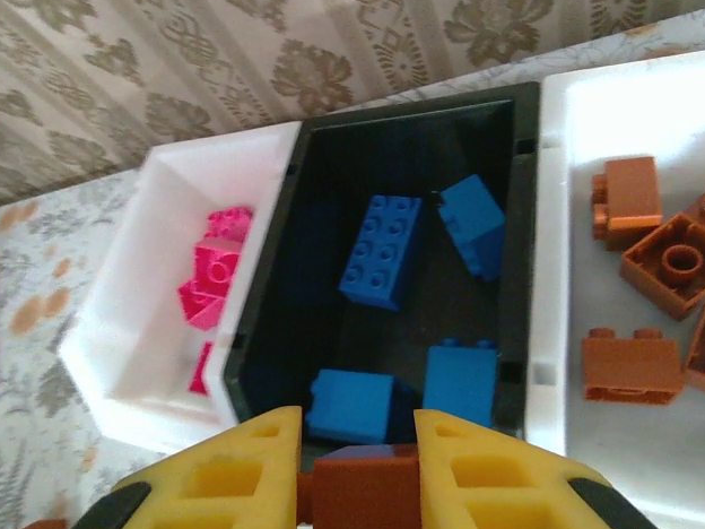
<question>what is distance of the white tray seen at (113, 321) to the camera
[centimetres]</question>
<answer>26.2 cm</answer>
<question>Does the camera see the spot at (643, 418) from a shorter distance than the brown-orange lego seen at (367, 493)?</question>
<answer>no</answer>
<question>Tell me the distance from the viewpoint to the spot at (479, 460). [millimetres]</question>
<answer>71 mm</answer>
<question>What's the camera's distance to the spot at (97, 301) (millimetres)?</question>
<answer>255 mm</answer>
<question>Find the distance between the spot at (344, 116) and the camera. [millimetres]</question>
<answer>226 mm</answer>
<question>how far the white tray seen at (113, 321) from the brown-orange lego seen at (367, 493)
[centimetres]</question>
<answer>24.1 cm</answer>
